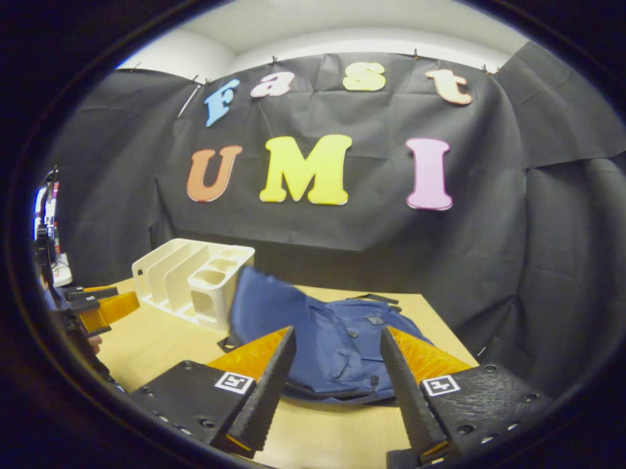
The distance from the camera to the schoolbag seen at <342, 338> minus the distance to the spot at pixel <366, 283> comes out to -47cm.
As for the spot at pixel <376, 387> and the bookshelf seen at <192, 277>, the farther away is the bookshelf seen at <192, 277>.
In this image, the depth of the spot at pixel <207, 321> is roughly 45cm.
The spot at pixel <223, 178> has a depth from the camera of 88cm.
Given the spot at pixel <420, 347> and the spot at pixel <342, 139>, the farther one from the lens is the spot at pixel <342, 139>.
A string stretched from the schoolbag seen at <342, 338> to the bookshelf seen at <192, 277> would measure 39cm.
